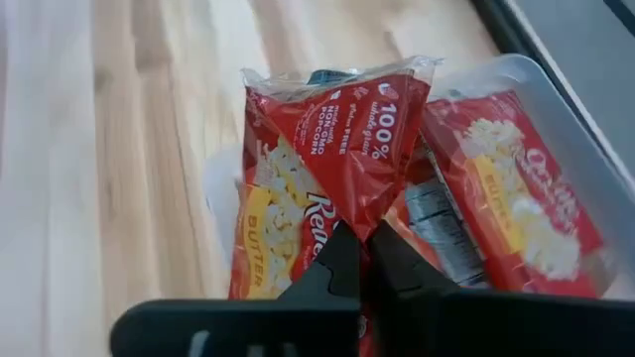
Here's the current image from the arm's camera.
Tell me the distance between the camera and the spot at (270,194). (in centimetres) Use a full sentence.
The spot at (270,194) sits 12.7 centimetres from the camera.
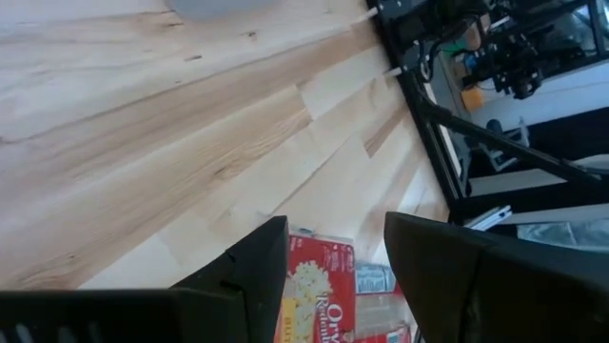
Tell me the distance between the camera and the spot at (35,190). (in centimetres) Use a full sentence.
The spot at (35,190) sits 14.9 centimetres from the camera.
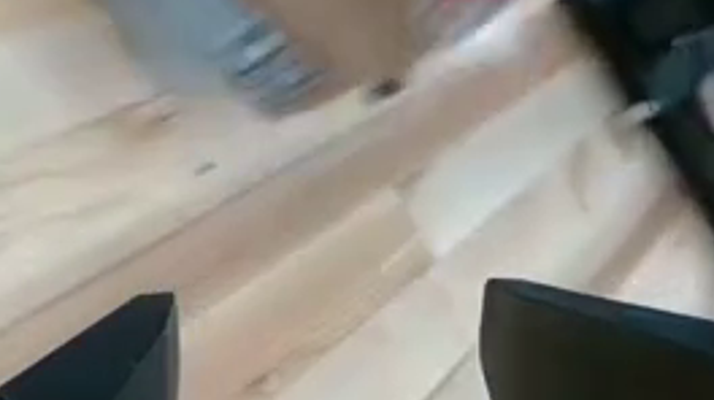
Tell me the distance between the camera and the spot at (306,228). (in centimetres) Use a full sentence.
The spot at (306,228) sits 39.6 centimetres from the camera.
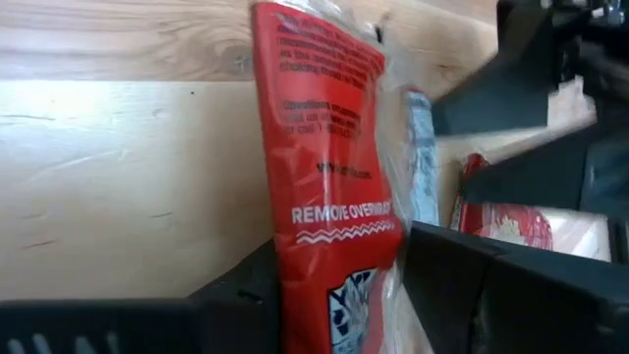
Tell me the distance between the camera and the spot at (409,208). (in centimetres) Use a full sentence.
The spot at (409,208) sits 11.1 centimetres from the camera.
